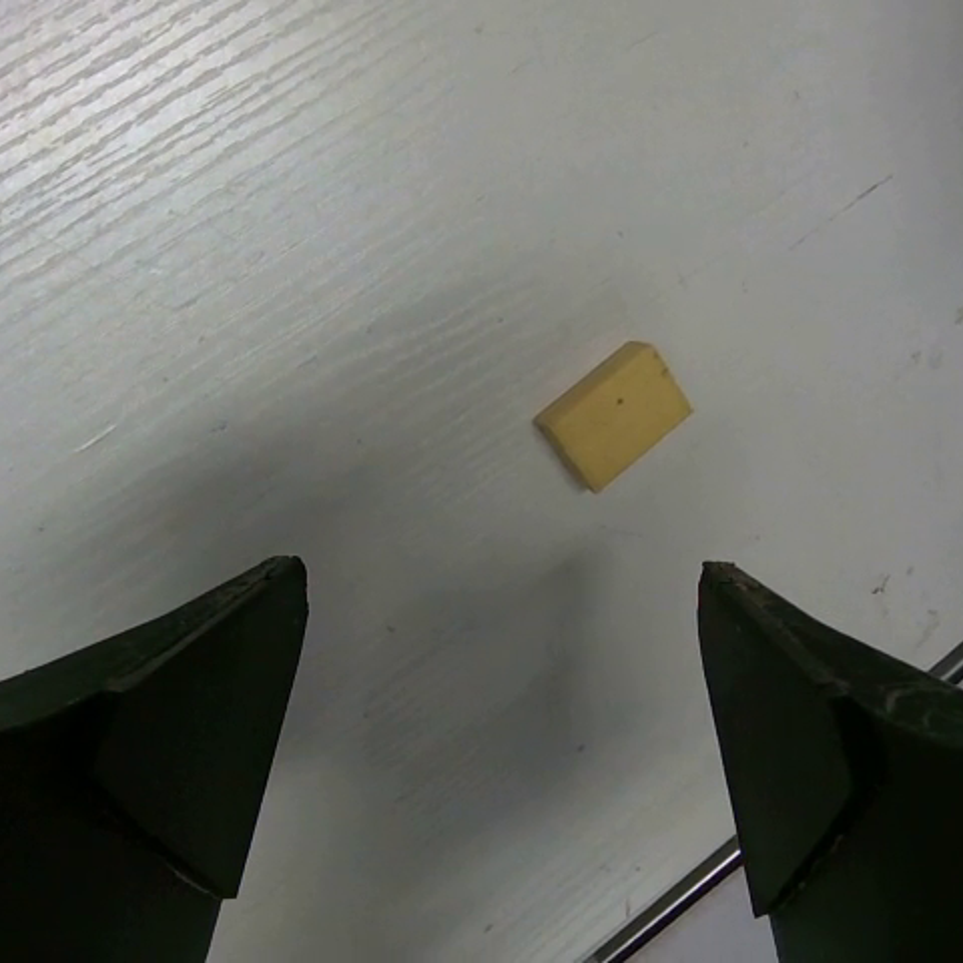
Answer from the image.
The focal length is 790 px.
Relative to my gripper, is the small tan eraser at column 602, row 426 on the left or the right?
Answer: Right
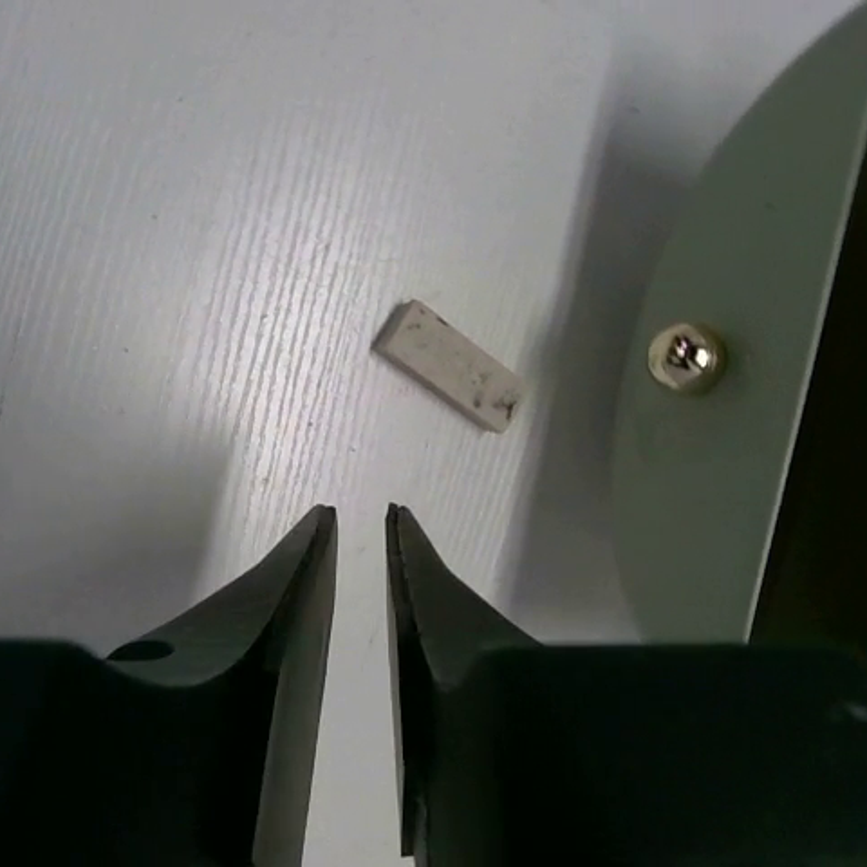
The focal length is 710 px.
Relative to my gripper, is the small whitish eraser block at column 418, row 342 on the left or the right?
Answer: Right
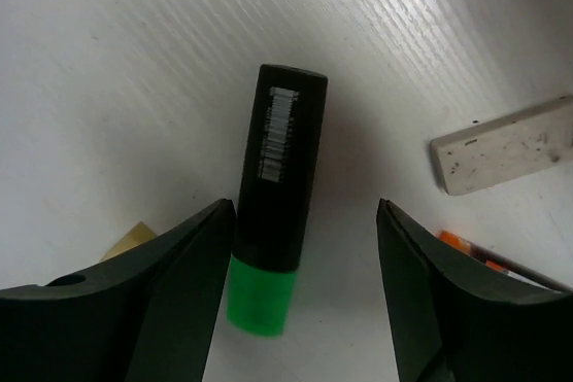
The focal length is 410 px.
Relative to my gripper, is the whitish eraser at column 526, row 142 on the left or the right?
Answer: Right
